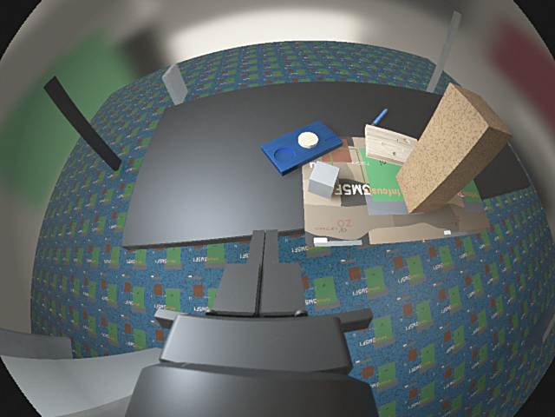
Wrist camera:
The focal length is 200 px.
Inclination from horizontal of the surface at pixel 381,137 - 0°
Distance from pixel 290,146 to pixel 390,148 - 10 in
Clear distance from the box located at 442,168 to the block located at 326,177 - 6 in
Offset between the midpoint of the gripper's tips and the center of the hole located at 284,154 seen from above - 10 in
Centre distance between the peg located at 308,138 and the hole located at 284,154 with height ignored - 3 in
